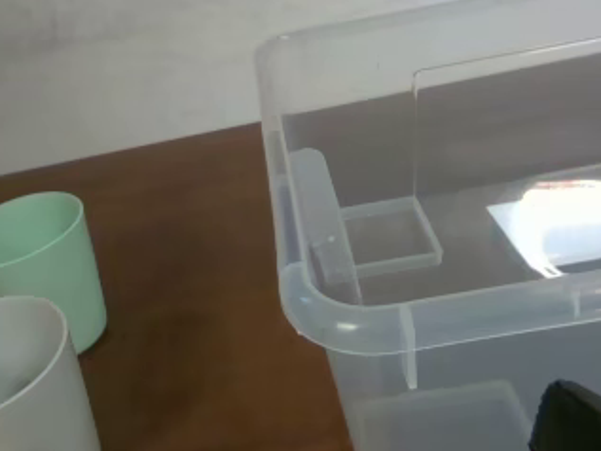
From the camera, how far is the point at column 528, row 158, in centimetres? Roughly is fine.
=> 43 cm
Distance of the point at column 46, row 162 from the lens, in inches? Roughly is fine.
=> 24 in
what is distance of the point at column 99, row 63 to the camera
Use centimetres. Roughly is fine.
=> 56 cm
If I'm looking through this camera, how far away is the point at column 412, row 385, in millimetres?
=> 183 mm
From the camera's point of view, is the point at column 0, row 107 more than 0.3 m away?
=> Yes
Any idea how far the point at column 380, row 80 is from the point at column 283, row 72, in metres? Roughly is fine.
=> 0.06 m
